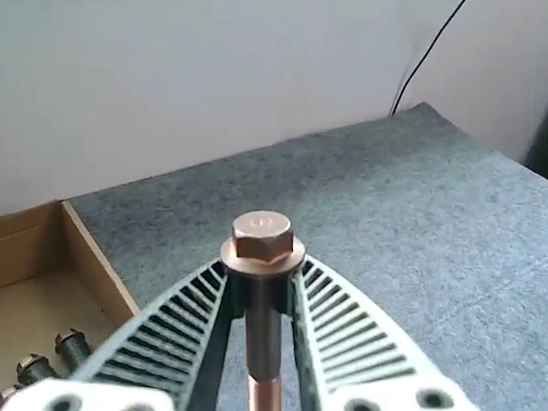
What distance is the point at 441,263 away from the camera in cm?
42.5

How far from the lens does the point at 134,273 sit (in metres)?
0.36

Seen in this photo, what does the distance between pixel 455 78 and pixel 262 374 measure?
2.281 ft

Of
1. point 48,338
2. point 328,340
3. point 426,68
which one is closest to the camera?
point 328,340

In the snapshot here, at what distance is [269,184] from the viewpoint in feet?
1.55

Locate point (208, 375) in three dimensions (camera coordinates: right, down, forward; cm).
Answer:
(-1.3, 3.4, 9.2)

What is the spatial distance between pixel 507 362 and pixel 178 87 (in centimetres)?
38.3

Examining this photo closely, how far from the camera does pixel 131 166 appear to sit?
476 millimetres

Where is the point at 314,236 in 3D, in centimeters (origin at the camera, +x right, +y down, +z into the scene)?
(3.8, 3.0, 42.8)

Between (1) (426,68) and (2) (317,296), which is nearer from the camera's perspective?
(2) (317,296)

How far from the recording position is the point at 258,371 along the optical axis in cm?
11.6

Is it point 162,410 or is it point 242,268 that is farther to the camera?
point 242,268

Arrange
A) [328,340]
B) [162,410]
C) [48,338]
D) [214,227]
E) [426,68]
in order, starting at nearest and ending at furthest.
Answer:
[162,410]
[328,340]
[48,338]
[214,227]
[426,68]

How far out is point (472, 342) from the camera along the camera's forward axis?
14.21 inches

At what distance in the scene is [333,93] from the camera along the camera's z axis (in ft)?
1.91

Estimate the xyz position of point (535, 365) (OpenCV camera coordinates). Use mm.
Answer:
(202, 124, 355)

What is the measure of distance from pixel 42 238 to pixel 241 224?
282 millimetres

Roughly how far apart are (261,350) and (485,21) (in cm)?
69.8

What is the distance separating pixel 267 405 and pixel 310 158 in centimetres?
41.4

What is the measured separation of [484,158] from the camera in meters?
0.58

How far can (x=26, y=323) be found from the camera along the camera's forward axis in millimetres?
311

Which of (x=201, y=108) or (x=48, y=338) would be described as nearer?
(x=48, y=338)

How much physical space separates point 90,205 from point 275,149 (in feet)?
0.70
